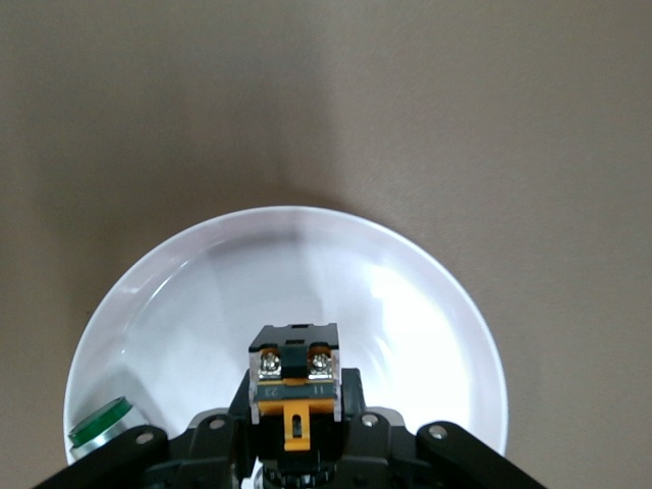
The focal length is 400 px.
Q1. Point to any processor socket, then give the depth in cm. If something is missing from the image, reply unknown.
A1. unknown

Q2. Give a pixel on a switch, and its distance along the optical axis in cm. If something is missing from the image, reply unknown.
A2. [294, 392], 12.2cm

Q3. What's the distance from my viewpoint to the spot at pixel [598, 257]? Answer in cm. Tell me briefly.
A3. Roughly 18.0cm.

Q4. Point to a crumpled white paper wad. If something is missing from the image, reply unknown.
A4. unknown

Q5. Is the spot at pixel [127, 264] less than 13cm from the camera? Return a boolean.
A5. False

